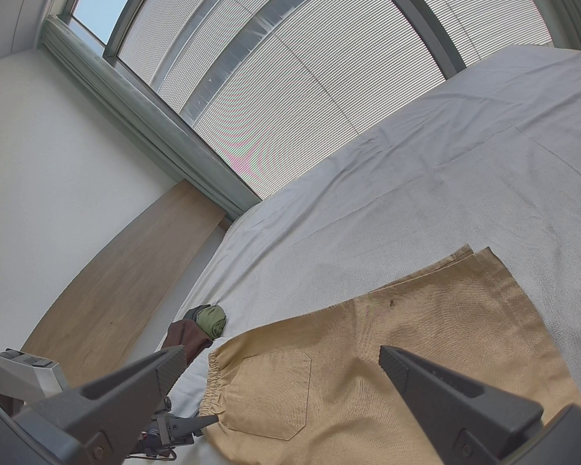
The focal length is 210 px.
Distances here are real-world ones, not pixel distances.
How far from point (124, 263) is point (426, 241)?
3.792ft

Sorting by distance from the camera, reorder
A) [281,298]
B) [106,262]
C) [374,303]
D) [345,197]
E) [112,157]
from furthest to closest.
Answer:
[112,157] → [106,262] → [345,197] → [281,298] → [374,303]

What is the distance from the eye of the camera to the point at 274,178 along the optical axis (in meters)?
1.35

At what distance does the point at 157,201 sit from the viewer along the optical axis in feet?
3.68

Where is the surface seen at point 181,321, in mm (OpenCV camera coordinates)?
(-332, 270, 559)

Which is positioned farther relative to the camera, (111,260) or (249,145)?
(249,145)

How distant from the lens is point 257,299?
506 millimetres

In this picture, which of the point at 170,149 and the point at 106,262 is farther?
the point at 170,149

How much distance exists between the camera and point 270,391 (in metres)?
0.24

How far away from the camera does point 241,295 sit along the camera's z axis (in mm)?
579

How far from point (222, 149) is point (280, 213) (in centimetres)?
74.1

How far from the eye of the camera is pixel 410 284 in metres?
0.23

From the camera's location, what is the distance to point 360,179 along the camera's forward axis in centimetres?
58.7

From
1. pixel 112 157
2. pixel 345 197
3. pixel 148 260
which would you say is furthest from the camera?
pixel 112 157

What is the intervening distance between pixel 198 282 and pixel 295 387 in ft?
2.99

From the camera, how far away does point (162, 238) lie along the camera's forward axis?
1045 mm

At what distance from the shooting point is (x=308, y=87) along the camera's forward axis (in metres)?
0.98

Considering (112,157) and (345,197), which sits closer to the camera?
(345,197)

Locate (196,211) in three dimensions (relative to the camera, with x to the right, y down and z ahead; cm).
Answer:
(-61.7, -14.5, 129.7)

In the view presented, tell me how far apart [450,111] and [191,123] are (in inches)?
54.35

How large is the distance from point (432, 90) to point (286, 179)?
93.6cm

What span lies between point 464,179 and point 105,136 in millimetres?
1810

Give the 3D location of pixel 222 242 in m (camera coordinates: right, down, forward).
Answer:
(-0.421, 0.058, 1.266)
